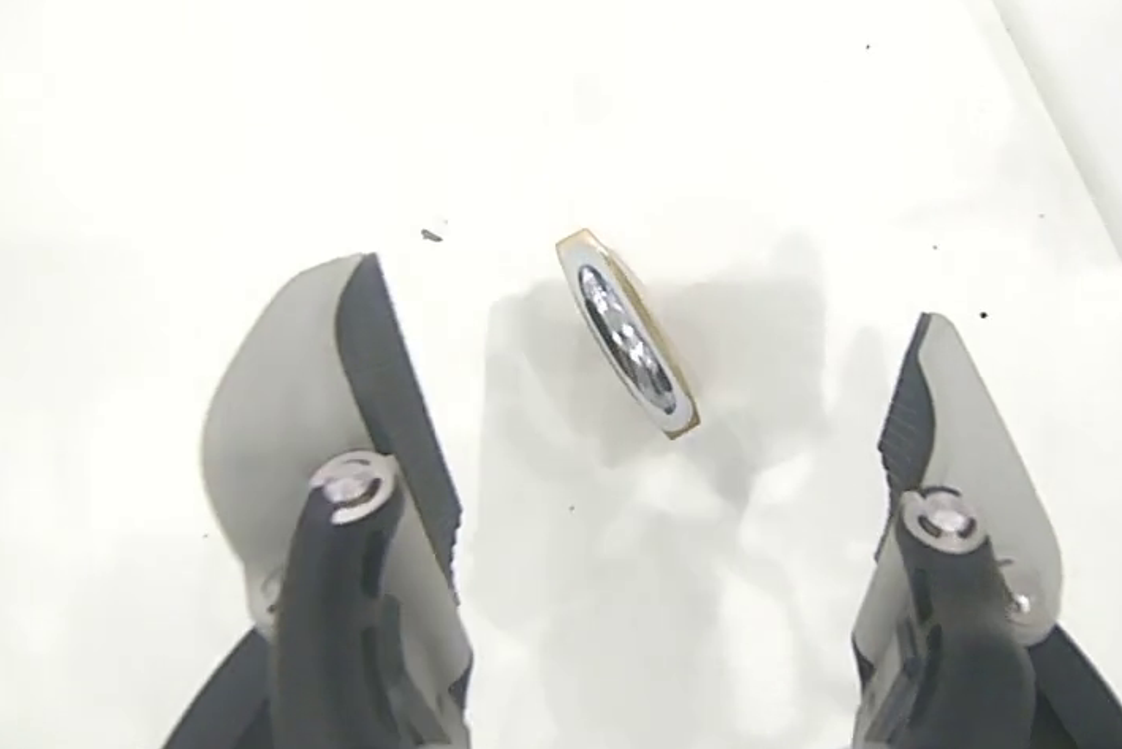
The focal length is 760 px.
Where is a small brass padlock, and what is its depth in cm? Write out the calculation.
Position in the image: (630, 338)
Edge pixels: (574, 234), (678, 434)
Size in pixels = sqrt((678 - 574)^2 + (434 - 234)^2) = 225 px
True size ≈ 4.6 cm
Depth = focal length * true size / size in pixels = 760 * 4.6 / 225 = 15.5 cm
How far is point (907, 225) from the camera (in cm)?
18.3
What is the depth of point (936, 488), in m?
0.083
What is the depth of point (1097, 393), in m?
0.186
